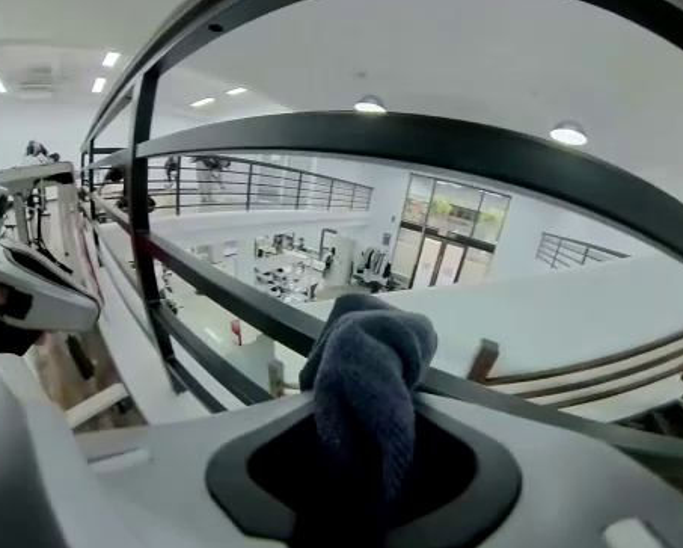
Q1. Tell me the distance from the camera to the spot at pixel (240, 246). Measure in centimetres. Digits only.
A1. 403

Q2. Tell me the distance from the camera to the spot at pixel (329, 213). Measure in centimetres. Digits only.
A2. 572

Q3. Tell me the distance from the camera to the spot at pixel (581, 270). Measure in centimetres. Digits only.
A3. 102

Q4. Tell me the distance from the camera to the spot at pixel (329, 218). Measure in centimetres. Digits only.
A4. 578

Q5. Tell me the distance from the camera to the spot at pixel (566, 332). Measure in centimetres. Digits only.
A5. 111

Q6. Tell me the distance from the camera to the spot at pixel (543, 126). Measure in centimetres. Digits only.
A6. 307

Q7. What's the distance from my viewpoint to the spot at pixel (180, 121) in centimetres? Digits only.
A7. 578

